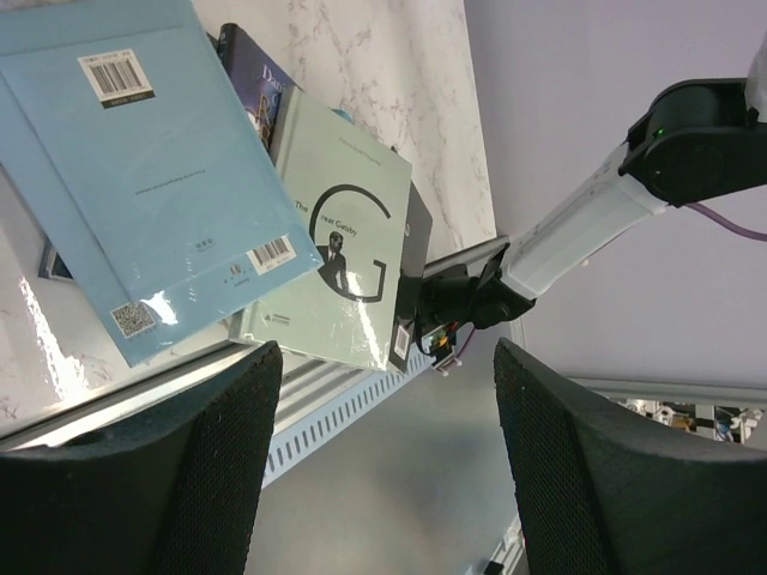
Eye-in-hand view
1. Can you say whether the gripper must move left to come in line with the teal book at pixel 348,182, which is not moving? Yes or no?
yes
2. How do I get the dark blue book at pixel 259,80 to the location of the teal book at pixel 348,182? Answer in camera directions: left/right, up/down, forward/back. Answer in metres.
0.067 metres right / 0.072 metres down / 0.047 metres forward
